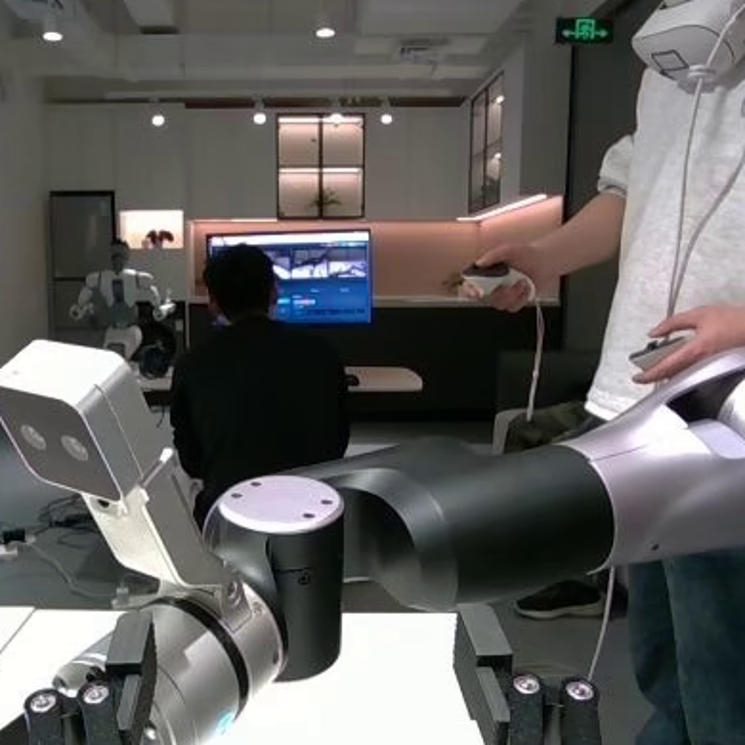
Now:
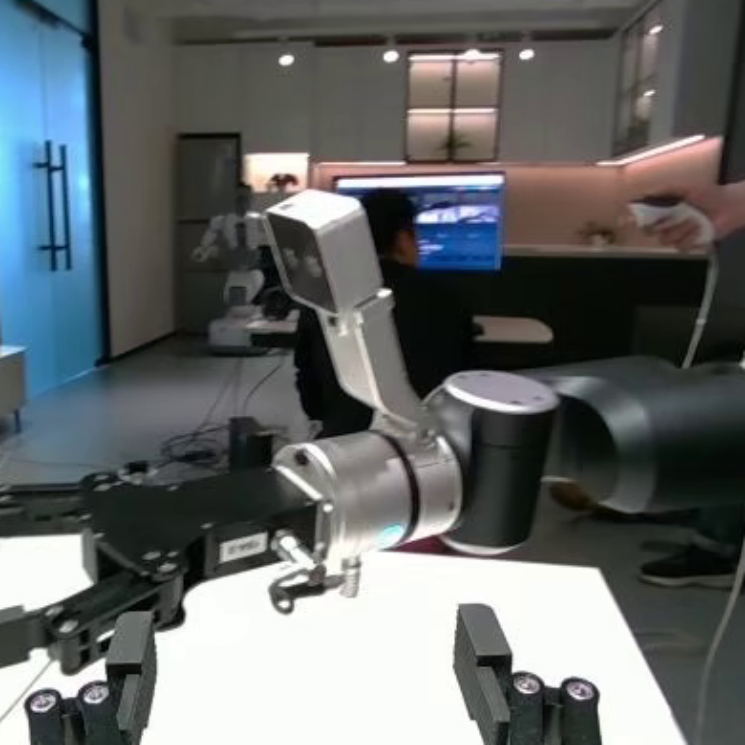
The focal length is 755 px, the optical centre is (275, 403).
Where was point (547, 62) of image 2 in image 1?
[405, 126]
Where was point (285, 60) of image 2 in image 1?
[157, 120]
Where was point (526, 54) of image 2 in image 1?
[386, 118]
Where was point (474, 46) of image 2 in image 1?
[338, 110]
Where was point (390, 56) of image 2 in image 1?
[260, 118]
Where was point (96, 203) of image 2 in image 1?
out of view
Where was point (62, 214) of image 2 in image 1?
out of view
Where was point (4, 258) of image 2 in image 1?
out of view
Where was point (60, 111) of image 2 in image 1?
out of view
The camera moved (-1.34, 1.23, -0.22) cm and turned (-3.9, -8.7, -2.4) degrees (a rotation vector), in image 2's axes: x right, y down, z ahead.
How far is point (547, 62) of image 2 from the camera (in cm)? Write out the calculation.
In image 1: (405, 126)
Lens distortion: small
Without the rotation = (405, 126) rotated by (3.9, 8.7, 2.4) degrees = (546, 62)
Parallax in x = 546 - 547 = -1 px, too small to triangulate
Depth ≈ 576.0 cm
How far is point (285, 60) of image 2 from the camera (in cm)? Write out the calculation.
In image 1: (157, 120)
Lens distortion: small
Without the rotation = (157, 120) rotated by (3.9, 8.7, 2.4) degrees = (284, 61)
Parallax in x = 284 - 285 = -1 px, too small to triangulate
Depth ≈ 592.3 cm
